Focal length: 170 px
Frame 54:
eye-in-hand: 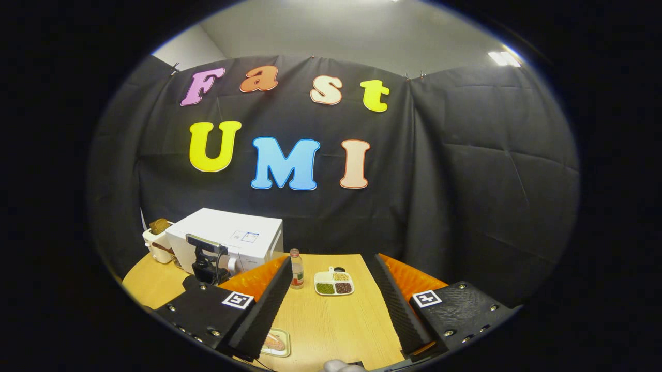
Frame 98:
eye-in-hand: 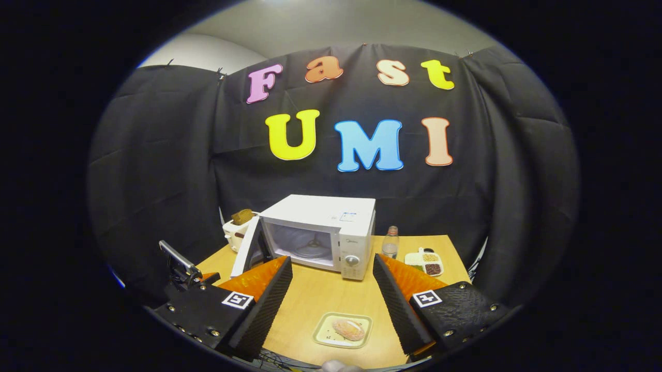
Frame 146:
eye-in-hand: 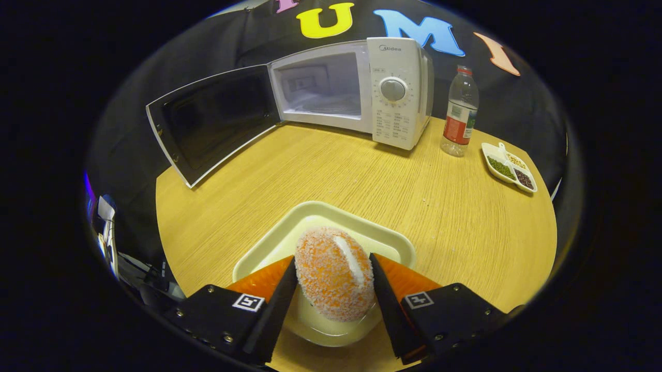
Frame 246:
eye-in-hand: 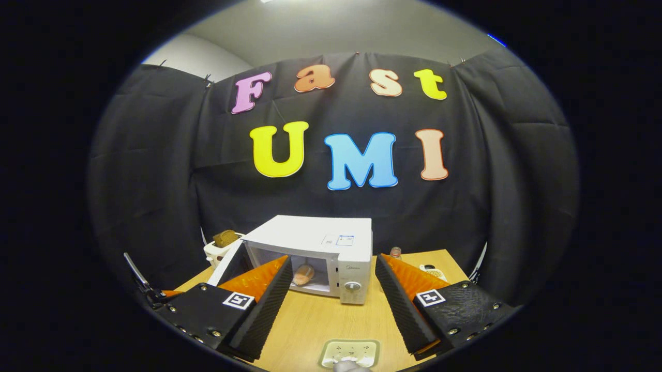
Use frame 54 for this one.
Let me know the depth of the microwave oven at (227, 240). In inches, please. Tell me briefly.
Roughly 16.7 inches from the viewpoint.
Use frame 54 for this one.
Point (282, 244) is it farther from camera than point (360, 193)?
No.
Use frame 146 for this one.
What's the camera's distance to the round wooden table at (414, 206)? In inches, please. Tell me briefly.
7.8 inches from the camera.
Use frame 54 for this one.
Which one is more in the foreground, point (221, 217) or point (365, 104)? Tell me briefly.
That would be point (221, 217).
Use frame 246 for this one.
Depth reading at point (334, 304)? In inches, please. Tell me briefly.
Point (334, 304) sits about 16.4 inches away.
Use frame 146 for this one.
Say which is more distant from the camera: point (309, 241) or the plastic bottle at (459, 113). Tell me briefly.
The plastic bottle at (459, 113) is further.
